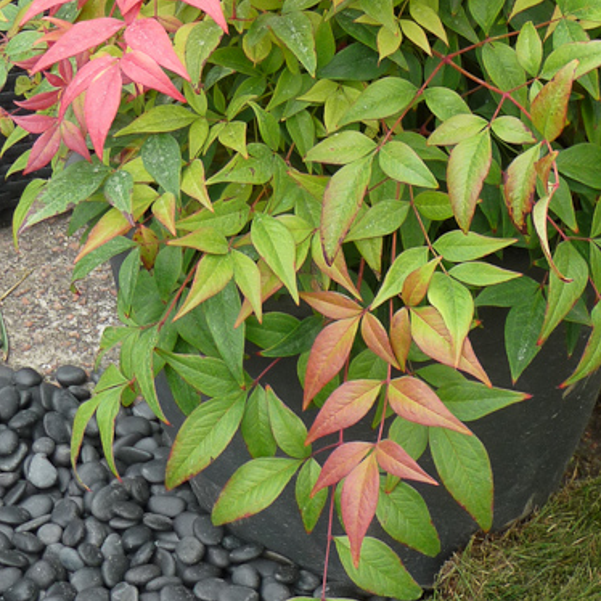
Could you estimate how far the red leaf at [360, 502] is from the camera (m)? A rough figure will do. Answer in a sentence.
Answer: Along the camera's viewing axis, the red leaf at [360, 502] is 1.5 metres out.
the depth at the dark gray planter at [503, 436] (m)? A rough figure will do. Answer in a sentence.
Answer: The distance from the camera to the dark gray planter at [503, 436] comes out to 1.8 metres.
